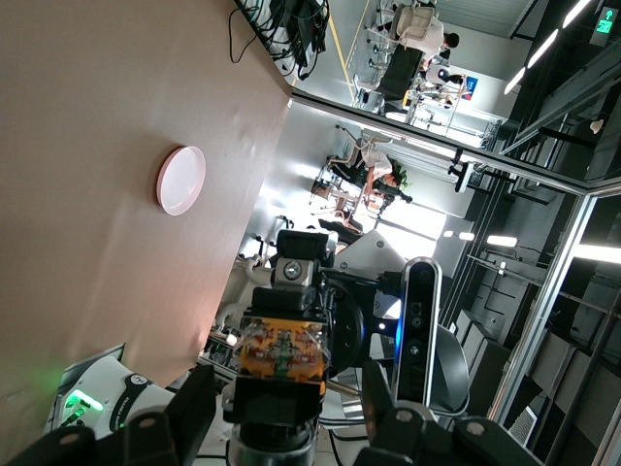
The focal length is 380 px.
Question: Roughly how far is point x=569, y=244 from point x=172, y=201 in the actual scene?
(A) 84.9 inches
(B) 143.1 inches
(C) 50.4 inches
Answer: C

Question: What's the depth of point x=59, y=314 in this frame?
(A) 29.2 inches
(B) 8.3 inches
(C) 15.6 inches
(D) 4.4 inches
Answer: A

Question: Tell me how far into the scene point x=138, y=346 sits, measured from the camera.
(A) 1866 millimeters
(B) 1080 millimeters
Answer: B

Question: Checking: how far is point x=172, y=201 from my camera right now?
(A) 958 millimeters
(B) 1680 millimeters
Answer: A

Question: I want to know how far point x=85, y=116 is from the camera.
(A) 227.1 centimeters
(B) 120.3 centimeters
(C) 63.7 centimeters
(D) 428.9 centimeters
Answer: C

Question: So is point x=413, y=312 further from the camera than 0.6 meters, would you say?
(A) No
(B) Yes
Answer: A

